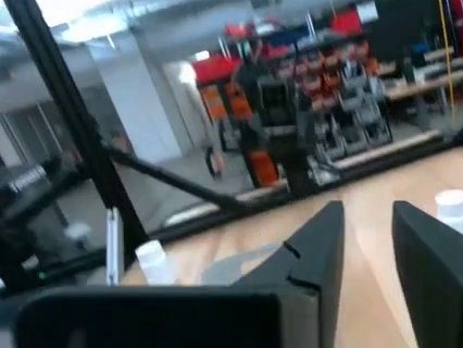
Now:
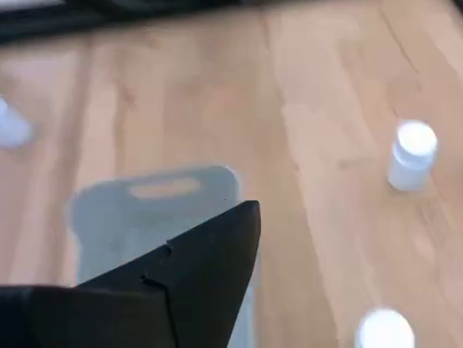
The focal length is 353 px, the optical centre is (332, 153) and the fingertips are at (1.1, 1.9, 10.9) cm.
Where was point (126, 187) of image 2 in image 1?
[242, 262]
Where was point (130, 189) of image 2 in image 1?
[242, 264]
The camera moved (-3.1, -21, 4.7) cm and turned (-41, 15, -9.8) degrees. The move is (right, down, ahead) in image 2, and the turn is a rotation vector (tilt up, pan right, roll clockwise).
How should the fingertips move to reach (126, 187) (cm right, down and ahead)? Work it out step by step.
In image 1: (242, 262)
Lens distortion: small
With the camera's turn undone = (242, 262) rotated by (41, -15, 9.8) degrees = (124, -37)
Disparity in y = -37 − 187 = -224 px
Pixels from centre = -37 − 153 = -190 px
Depth = (focal length × move down − pixels from centre × move ahead) ÷ disparity = (353 × (-21) − (-190) × 4.7) ÷ (-224) = (-7413 − (-893)) ÷ (-224) = -6520 ÷ (-224) = 29.1 cm
Right of the camera ≈ -17.1 cm
Down from the camera ≈ 2.9 cm
From the fingertips = (right, down, depth) − fingertips = (-17.1, 2.9, 29.1) − (1.1, 1.9, 10.9) = (-18.2, 1.0, 18.2) cm
Between the fingers? no
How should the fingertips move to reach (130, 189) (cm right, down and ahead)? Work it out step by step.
In image 1: (242, 264)
Lens distortion: small
With the camera's turn undone = (242, 264) rotated by (41, -15, 9.8) degrees = (124, -35)
Disparity in y = -35 − 189 = -224 px
Pixels from centre = -35 − 153 = -188 px
Depth = (focal length × move down − pixels from centre × move ahead) ÷ disparity = (353 × (-21) − (-188) × 4.7) ÷ (-224) = (-7413 − (-883.6)) ÷ (-224) = -6529.4 ÷ (-224) = 29.1 cm
Right of the camera = (x − centre x) × depth ÷ focal length = (130 − 332) × 29.1 ÷ 353 = -16.7 cm
Down from the camera = (y − centre y) × depth ÷ focal length = (189 − 153) × 29.1 ÷ 353 = 3.0 cm
From the fingertips = (right, down, depth) − fingertips = (-16.7, 3.0, 29.1) − (1.1, 1.9, 10.9) = (-17.8, 1.1, 18.2) cm
Between the fingers? no
